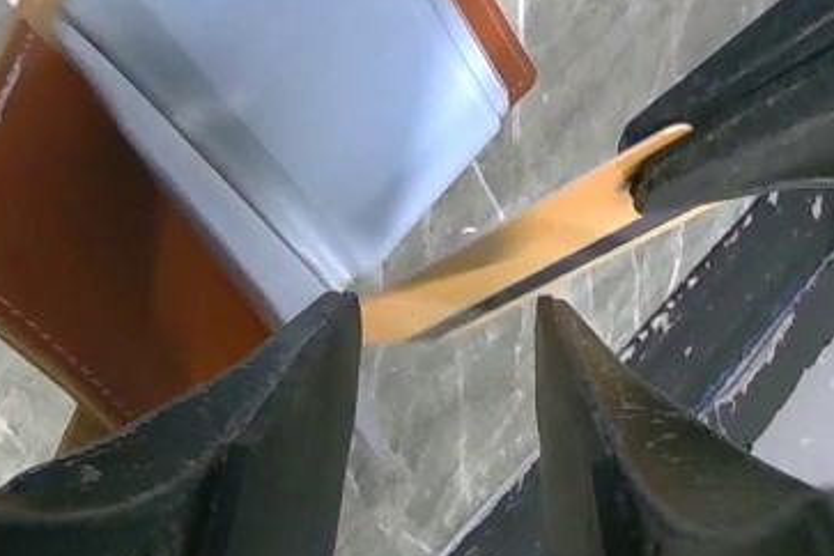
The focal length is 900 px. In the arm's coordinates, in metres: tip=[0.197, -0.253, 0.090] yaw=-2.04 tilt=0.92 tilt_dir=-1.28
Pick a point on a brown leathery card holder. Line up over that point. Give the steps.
Brown leathery card holder: at (49, 228)
Where the gripper would land: (253, 217)
Error right in the image ≈ -0.044 m
Error up in the image ≈ 0.007 m
Image right, in the arm's axes = (cos(yaw), sin(yaw)) = (cos(-2.04), sin(-2.04)) = (-0.452, -0.892)
Image up, in the arm's axes = (-sin(yaw), cos(yaw)) = (0.892, -0.452)
Move = error right × image right + error up × image up = -0.044 × (-0.452, -0.892) + 0.007 × (0.892, -0.452) = (0.026, 0.036) m
Target = tip + move = (0.197, -0.253) + (0.026, 0.036) = (0.223, -0.217) m
Distance to move = √(0.026² + 0.036²) = 0.044 m
Lined up already (within 0.02 m)? 0.044 ≥ 0.02, so no
